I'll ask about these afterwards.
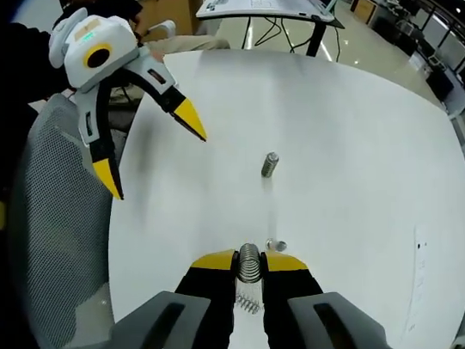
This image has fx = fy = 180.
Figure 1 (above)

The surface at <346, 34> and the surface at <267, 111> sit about 3.178 metres from each other.
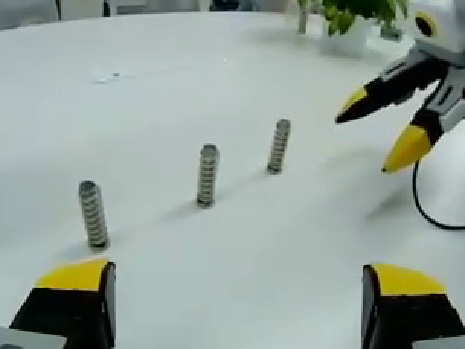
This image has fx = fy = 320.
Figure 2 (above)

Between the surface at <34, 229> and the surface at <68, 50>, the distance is 0.543 metres.
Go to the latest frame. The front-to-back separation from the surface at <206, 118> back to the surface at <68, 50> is 0.192 metres.
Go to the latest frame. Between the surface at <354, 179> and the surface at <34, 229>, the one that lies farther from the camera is the surface at <354, 179>.
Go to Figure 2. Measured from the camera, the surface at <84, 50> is 0.627 metres away.
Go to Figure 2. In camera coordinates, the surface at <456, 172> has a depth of 0.369 metres.
